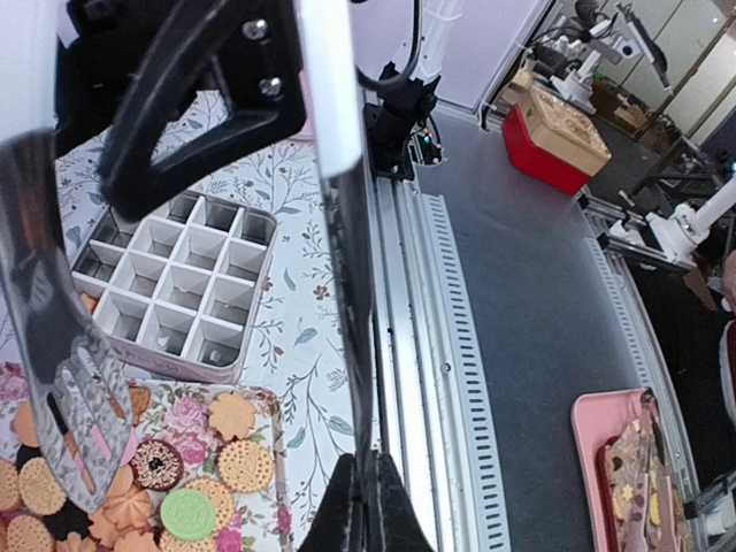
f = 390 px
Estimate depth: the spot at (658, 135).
Its depth is about 3.744 metres.
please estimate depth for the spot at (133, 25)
Depth: 0.107 metres.
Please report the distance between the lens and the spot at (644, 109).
Estimated at 3.704 metres.
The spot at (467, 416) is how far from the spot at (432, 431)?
Looks like 0.047 metres.
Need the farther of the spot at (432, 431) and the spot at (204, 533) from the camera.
The spot at (432, 431) is the farther one.
